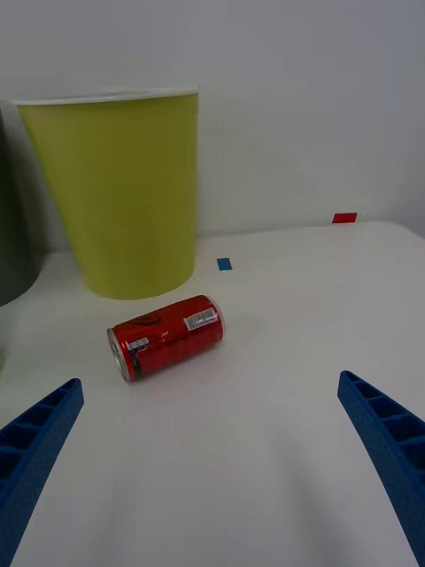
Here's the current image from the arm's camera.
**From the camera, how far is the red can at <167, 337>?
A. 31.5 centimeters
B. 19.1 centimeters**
A

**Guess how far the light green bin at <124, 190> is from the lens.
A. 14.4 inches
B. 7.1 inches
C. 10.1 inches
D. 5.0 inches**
A

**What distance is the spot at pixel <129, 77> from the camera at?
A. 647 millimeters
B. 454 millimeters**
B

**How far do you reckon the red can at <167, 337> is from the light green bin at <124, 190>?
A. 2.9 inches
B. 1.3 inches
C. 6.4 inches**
C

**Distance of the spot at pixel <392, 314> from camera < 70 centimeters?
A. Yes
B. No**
A

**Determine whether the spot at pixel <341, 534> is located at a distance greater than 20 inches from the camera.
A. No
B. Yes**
A

